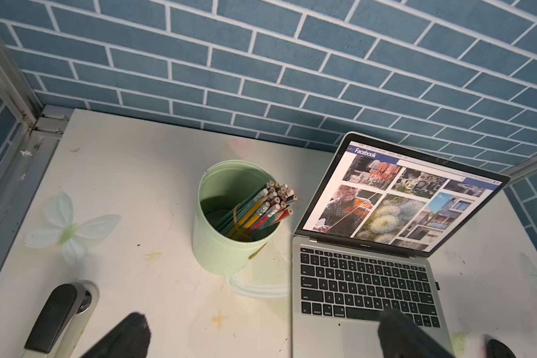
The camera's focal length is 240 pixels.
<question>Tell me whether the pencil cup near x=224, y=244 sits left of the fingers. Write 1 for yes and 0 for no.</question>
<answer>1</answer>
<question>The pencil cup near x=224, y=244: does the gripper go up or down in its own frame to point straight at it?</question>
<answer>down</answer>
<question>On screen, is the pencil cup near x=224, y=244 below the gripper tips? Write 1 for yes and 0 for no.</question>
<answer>0</answer>
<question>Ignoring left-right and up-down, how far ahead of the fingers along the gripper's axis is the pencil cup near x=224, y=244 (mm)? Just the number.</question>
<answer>151</answer>
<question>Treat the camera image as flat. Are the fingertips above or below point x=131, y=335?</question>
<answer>above</answer>
